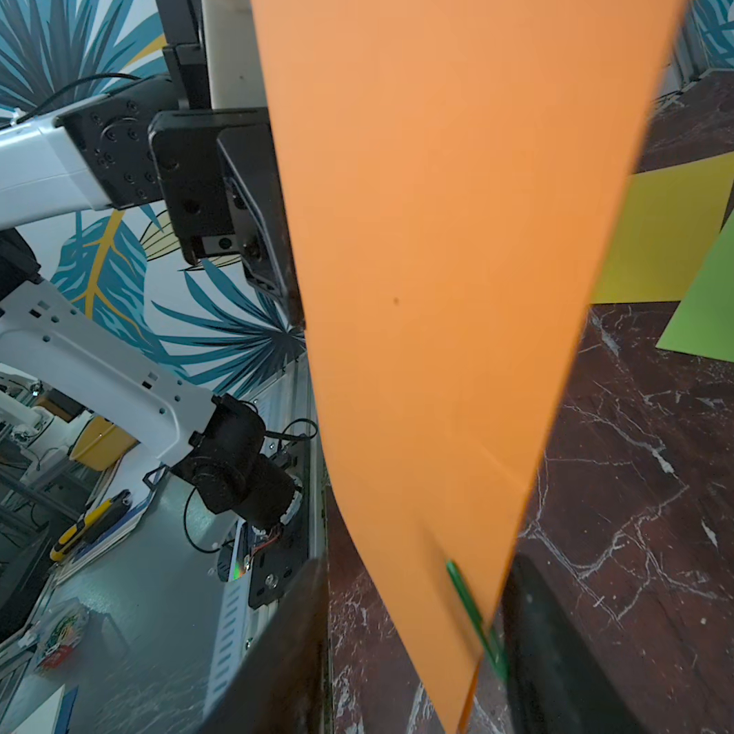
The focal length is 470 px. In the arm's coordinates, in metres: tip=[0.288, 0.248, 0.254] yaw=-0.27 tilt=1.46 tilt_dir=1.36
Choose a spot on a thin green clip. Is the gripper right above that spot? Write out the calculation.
Thin green clip: at (495, 652)
Going straight down, the gripper lands: below the picture
Error right in the picture ≈ 0.008 m
Error up in the picture ≈ -0.008 m (measured in the arm's xy plane; from this camera angle, the point appears above the landing spot)
Picture right, in the arm's axes = (cos(yaw), sin(yaw)) = (cos(-0.27), sin(-0.27)) = (0.964, -0.267)
Picture up, in the arm's axes = (-sin(yaw), cos(yaw)) = (0.267, 0.964)
Move = error right · picture right + error up · picture up = 0.008 · (0.964, -0.267) + (-0.008) · (0.267, 0.964) = (0.006, -0.010) m
Target = tip + move = (0.288, 0.248) + (0.006, -0.010) = (0.294, 0.238) m
Length of the move = √(0.006² + (-0.010)²) = 0.012 m
Lined up (within 0.02 m)? 0.012 < 0.02, so yes
